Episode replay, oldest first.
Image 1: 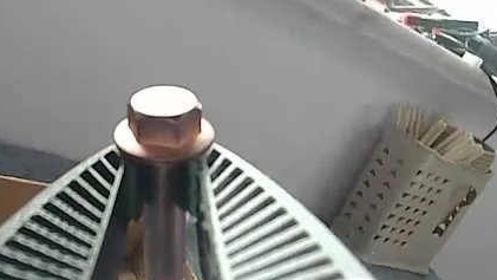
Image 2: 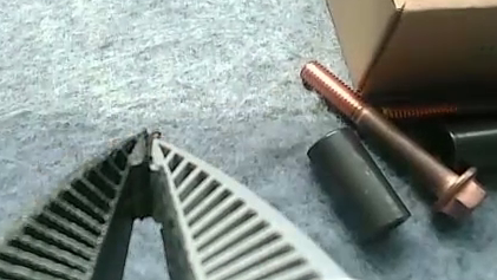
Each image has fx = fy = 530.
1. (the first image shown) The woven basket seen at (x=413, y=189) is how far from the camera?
24.4 in
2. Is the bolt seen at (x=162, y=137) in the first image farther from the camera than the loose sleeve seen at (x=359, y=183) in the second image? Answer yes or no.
No
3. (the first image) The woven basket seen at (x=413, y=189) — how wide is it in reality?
5.3 in
